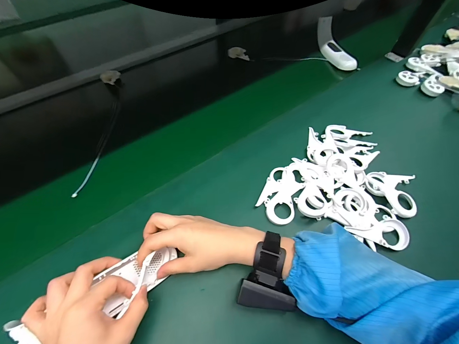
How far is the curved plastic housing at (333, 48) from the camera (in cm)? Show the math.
Edges: (319, 17), (349, 71)
Actual span ≈ 17.3 cm
Span in pixels = √((349 - 319)² + (71 - 17)²) = 62 px
Focal length ≈ 210 px
Depth = focal length · actual span / span in pixels = 210 · 17.3 / 62 = 58.6 cm
